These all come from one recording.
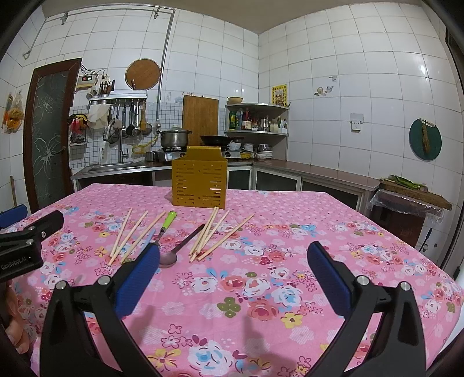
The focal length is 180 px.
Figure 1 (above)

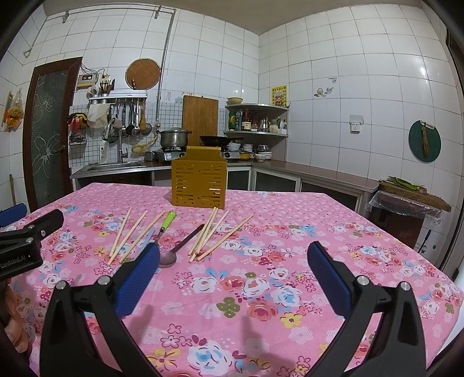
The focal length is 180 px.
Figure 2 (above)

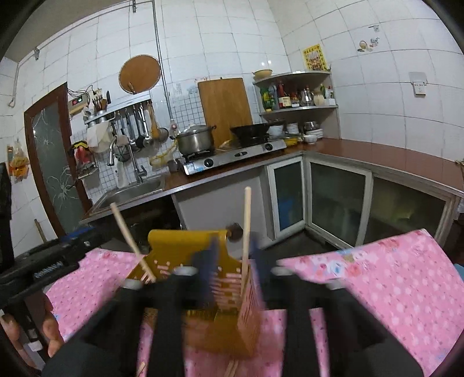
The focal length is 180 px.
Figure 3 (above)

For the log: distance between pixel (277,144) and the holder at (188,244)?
112.1 cm
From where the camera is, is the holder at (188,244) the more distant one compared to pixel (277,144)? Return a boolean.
false
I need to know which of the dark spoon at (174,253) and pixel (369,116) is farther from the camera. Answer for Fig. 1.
pixel (369,116)
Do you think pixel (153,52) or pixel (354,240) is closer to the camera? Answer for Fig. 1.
pixel (354,240)
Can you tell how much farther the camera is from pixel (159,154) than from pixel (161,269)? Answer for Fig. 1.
120.5 cm
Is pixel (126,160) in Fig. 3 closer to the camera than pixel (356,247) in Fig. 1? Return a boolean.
false
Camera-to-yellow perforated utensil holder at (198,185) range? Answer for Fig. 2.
48.1 cm
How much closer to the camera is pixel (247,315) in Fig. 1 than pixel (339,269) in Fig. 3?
9.9 cm
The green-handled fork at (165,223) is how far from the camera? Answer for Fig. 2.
36.8 cm
